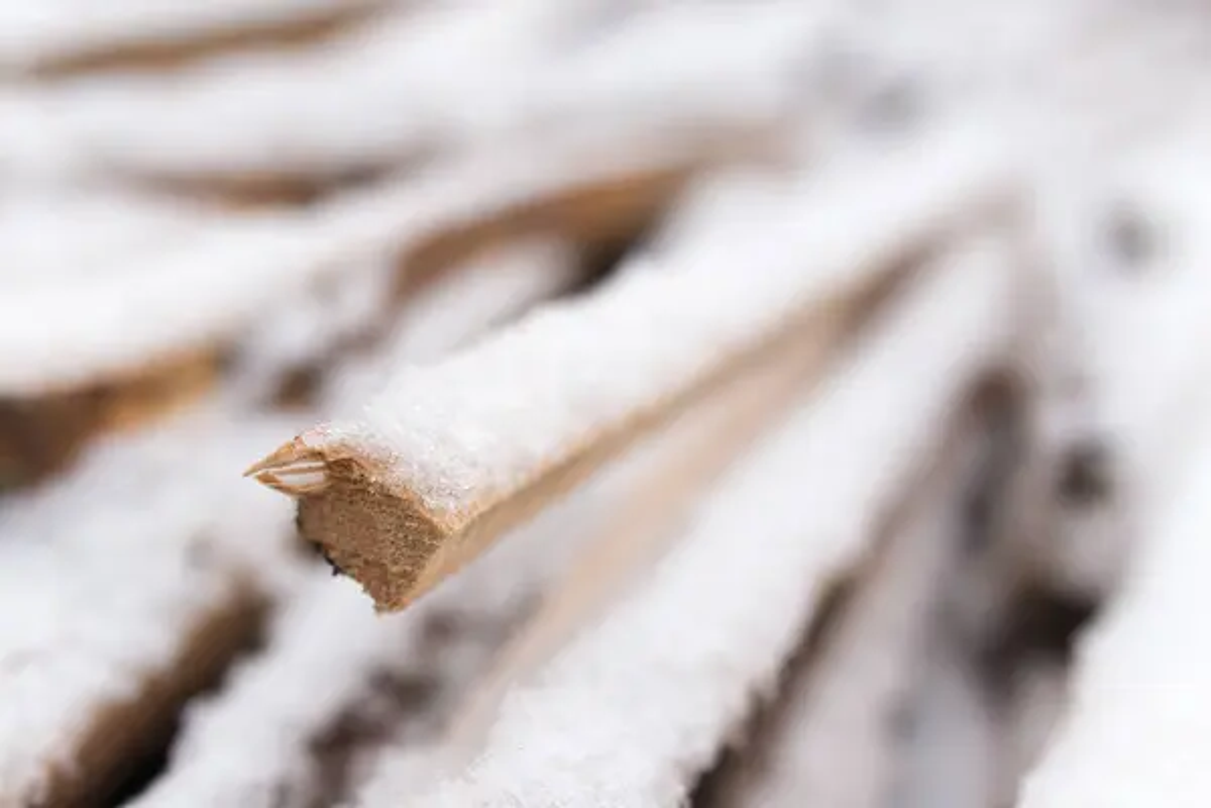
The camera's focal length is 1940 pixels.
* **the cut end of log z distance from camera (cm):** 50.8
